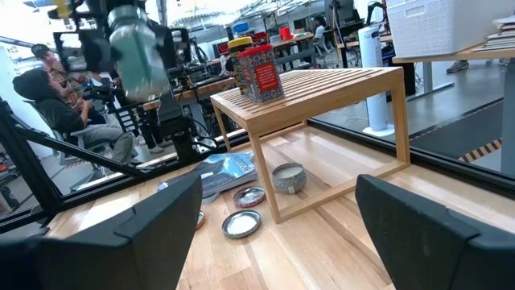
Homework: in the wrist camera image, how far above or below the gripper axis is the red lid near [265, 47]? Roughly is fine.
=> 0.05 m up.
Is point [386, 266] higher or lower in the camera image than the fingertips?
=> Lower.
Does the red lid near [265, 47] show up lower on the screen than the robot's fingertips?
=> No.
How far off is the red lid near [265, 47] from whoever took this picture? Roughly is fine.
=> About 0.37 m.
